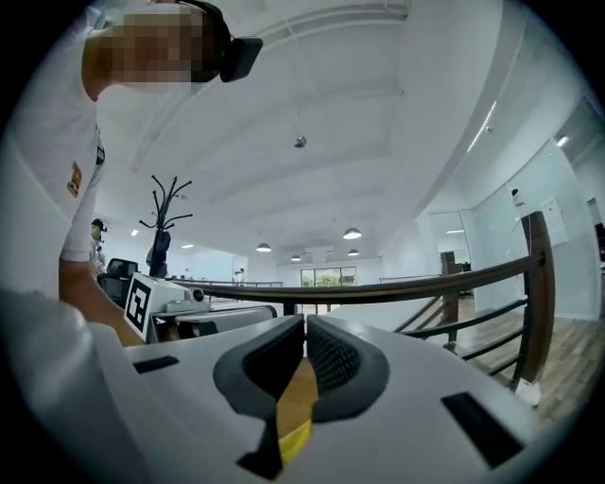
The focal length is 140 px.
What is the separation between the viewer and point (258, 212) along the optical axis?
5.33 m

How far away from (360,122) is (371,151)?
33.01 inches

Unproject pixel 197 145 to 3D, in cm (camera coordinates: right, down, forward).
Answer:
(-251.0, -234.0, 252.5)

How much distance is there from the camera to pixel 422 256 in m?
2.93

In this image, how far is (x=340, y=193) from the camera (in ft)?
14.35

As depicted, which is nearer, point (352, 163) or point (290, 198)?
point (352, 163)

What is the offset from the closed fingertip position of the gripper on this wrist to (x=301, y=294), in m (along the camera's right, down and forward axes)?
(-0.003, 0.161, 0.483)

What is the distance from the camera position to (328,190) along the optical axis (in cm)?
429.4

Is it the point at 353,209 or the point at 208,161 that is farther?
the point at 353,209

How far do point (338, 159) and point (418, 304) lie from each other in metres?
3.50

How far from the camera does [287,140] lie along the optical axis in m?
2.74

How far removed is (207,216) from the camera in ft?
17.37

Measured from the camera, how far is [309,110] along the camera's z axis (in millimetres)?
2091

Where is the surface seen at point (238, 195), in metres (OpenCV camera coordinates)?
(-2.154, -1.627, 4.404)

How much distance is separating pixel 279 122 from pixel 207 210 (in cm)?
440.3

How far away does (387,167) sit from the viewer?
3.30 metres

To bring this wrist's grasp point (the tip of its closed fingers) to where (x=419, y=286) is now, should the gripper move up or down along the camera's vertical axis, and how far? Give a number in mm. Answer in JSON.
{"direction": "down", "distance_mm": 124}

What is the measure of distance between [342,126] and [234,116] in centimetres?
215.4

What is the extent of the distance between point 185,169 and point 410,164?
5496 mm

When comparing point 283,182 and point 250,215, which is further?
point 250,215

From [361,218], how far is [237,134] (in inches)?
202.97

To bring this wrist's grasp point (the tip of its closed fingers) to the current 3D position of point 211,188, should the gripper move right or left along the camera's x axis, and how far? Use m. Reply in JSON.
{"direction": "left", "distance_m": 2.942}

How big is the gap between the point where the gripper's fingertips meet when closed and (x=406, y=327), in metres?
2.49

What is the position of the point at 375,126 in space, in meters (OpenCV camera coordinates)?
(1.494, -2.439, 2.285)

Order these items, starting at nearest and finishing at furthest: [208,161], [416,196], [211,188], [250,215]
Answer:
[416,196]
[208,161]
[211,188]
[250,215]

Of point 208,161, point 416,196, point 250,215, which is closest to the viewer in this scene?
point 416,196

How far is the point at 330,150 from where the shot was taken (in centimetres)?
299.0
